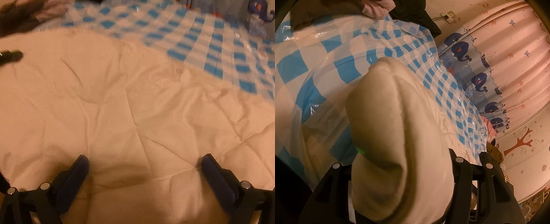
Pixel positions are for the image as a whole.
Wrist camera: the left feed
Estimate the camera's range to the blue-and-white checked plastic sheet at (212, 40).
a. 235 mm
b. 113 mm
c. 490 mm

c.

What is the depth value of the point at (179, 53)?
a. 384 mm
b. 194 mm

a.

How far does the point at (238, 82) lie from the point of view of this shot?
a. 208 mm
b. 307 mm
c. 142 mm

b.

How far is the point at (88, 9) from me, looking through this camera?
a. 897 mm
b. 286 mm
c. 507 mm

c.

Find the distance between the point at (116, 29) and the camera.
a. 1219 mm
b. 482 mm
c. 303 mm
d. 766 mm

b.

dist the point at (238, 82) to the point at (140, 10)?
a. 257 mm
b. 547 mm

b.

